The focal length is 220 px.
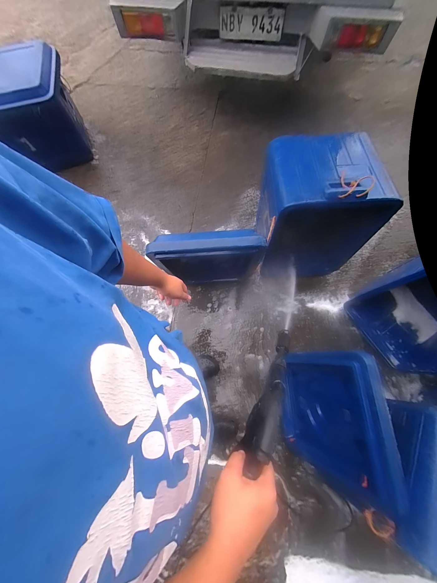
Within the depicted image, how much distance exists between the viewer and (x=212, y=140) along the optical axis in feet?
5.472

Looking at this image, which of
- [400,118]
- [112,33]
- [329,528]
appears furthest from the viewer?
[400,118]

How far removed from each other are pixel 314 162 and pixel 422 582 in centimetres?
219.9

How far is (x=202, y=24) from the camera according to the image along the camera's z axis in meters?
1.304

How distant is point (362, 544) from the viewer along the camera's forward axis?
1.178 m

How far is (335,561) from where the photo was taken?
116.0 centimetres

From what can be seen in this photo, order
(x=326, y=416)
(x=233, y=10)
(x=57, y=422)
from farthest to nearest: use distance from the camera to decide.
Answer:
(x=233, y=10), (x=326, y=416), (x=57, y=422)

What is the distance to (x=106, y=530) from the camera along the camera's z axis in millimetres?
167

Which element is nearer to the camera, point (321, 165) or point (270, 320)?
point (321, 165)

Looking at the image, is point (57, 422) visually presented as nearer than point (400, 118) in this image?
Yes

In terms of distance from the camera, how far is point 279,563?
110.0cm

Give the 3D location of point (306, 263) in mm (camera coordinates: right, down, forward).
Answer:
(527, -166, 1339)

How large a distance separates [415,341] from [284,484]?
1.107 m

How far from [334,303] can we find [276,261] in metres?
0.458

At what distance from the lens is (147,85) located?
151.6 cm

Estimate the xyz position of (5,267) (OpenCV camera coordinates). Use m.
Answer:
(-0.124, -0.014, 0.131)

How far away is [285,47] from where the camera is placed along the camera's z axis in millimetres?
1425

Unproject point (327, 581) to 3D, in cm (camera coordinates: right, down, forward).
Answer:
(54.6, 145.7, 112.8)

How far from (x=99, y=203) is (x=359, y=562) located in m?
1.907

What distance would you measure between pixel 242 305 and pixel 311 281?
48.3cm

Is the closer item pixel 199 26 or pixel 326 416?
pixel 326 416

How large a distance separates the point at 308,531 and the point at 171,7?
113.52 inches

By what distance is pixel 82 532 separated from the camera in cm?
14.7
